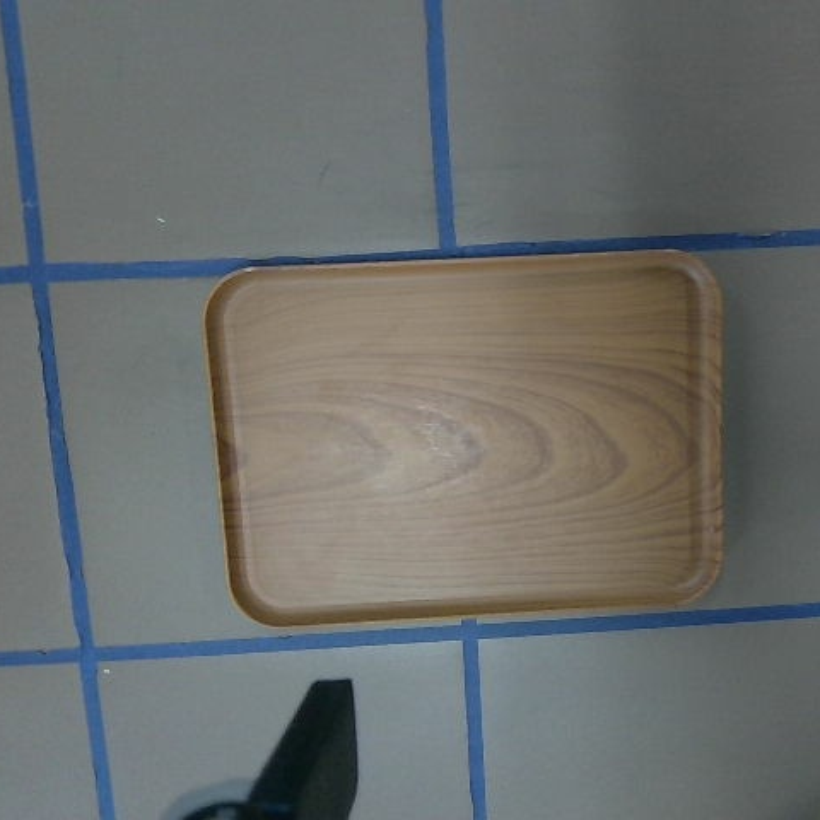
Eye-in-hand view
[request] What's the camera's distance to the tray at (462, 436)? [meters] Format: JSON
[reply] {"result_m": 0.491}
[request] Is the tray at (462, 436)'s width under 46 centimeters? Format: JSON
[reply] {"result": true}
